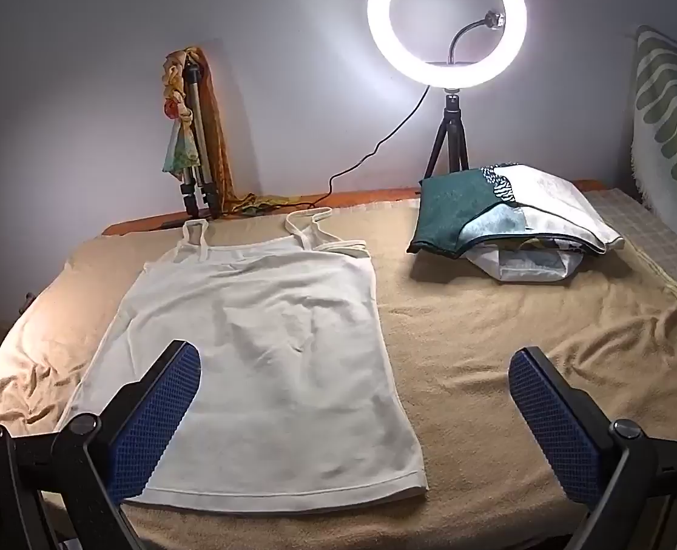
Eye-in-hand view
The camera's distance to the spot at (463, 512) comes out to 23.4 cm.
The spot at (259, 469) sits 28.0 cm from the camera.
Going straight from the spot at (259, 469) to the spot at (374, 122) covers 61.1 cm.
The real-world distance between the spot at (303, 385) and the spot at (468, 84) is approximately 53.3 cm.
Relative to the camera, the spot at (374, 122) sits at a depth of 66.8 cm.
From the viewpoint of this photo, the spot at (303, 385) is 35.2 cm away.
